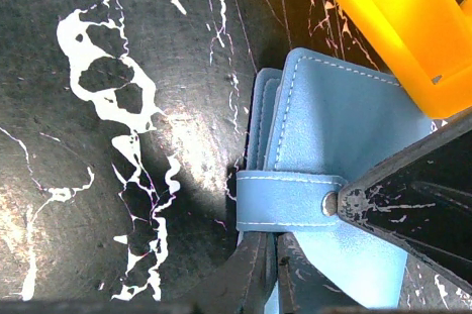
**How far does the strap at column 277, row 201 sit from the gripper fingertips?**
18 mm

